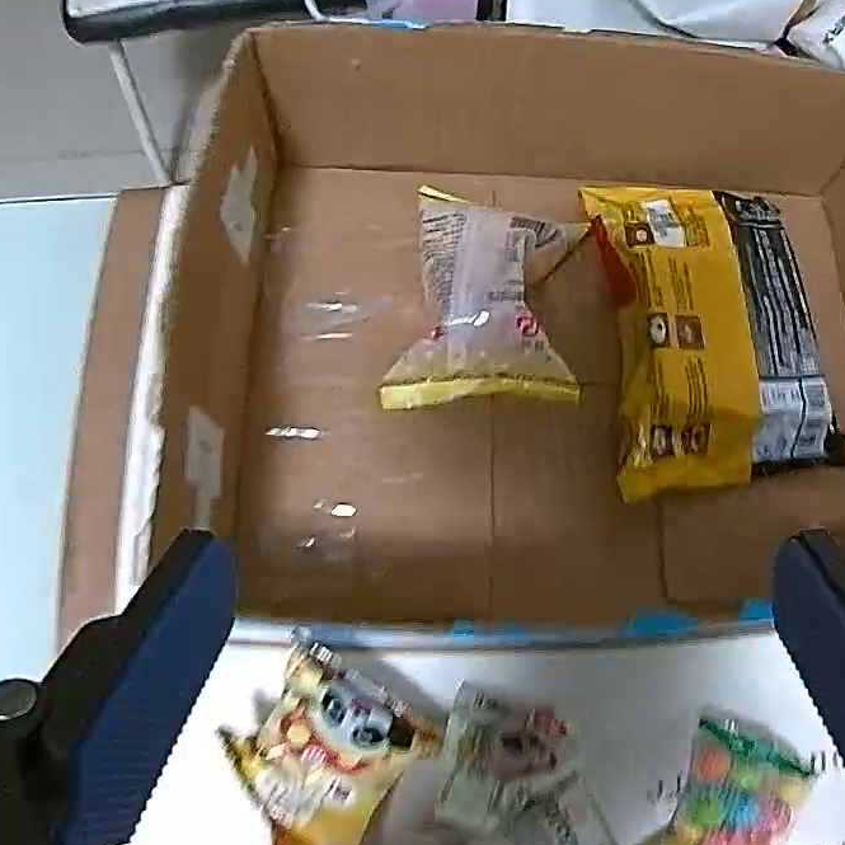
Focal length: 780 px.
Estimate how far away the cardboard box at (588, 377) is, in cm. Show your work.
True size: about 26.6 cm
Opposite edges: (585, 624), (593, 35)
Apparent size = sqrt((593 - 585)^2 + (624 - 35)^2) = 589 px
Distance from the camera = focal length * true size / apparent size = 780 * 26.6 / 589 = 35.2 cm
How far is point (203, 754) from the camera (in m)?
0.30
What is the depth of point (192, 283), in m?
0.28
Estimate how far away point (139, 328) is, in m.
0.37
